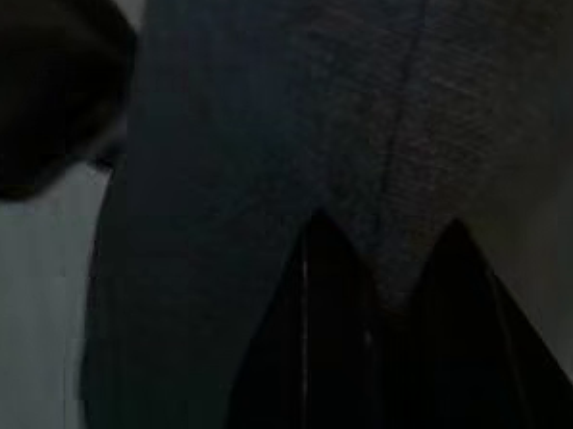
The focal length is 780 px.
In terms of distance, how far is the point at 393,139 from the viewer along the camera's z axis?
0.09m

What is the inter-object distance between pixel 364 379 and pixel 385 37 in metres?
0.04

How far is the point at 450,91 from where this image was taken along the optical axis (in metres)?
0.09

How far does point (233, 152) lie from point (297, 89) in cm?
1.5

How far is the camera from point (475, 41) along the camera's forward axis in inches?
3.38

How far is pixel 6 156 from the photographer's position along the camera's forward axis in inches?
12.27

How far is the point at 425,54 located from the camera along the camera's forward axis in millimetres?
85

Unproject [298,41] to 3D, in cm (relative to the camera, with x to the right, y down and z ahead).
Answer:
(0.2, -2.2, 9.6)

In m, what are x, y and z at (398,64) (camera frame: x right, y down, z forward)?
(0.013, -0.017, 0.086)

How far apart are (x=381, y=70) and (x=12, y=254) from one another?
651mm

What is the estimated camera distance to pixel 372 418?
0.07m

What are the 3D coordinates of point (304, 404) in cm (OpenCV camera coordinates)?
(0.2, 1.7, 7.3)

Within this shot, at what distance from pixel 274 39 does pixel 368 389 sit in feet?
0.16

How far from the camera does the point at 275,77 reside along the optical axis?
9.8 centimetres

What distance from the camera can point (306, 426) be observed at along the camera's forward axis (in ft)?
0.24

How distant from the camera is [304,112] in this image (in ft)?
0.30
